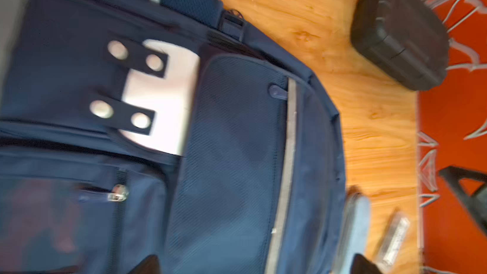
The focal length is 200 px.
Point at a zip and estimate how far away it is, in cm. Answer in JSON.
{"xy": [121, 172], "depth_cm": 20.0}
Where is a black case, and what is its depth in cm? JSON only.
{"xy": [399, 35], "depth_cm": 38.0}
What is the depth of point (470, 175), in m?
0.211
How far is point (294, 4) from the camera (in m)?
0.363
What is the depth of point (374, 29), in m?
0.369
